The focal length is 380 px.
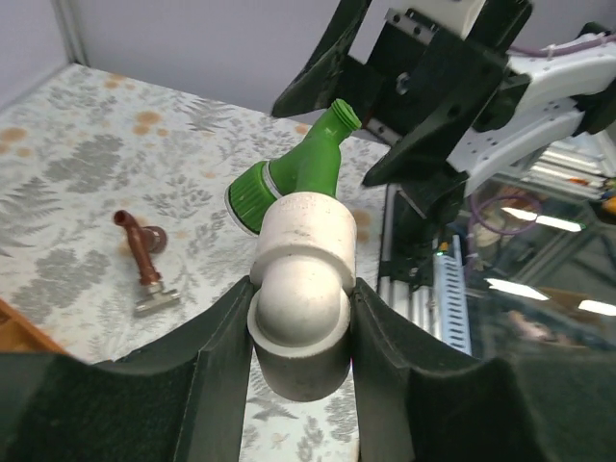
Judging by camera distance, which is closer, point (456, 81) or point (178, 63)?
point (456, 81)

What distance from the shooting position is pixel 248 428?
1.311 ft

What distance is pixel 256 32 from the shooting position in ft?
2.406

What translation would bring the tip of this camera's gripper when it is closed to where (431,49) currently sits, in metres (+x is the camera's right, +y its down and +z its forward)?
(0.093, -0.156, 0.123)

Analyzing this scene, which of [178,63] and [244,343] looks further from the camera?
[178,63]

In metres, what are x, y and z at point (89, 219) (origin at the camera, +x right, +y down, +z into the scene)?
(-0.322, -0.023, 0.541)

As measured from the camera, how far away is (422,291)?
0.560m

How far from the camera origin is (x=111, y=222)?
544 millimetres

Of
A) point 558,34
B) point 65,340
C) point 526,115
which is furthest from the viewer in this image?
point 558,34

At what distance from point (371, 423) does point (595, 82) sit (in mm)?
559

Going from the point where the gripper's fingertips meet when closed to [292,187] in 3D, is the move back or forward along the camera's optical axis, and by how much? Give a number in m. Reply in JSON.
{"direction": "forward", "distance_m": 0.036}

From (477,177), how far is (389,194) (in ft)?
0.651

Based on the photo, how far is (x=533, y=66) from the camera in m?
0.407

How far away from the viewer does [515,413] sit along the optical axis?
0.033 metres

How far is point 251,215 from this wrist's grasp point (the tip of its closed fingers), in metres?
0.062

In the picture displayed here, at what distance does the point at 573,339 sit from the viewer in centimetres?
55.0

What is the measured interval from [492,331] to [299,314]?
0.515 m

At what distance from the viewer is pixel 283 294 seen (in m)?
0.110

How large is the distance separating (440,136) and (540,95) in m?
0.253

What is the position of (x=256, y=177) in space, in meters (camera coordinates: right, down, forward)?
(-0.028, -0.030, 0.194)

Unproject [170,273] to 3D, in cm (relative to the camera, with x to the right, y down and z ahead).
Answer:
(-18.9, 5.1, 50.6)

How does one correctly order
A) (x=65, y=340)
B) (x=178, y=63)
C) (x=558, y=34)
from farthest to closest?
(x=178, y=63), (x=558, y=34), (x=65, y=340)

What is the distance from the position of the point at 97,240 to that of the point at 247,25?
498mm

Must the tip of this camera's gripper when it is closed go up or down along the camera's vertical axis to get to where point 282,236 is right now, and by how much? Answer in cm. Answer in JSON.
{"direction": "up", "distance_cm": 1.8}

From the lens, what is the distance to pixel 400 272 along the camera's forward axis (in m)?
0.565

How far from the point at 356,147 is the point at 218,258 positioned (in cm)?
39.2

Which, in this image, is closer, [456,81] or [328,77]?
[456,81]
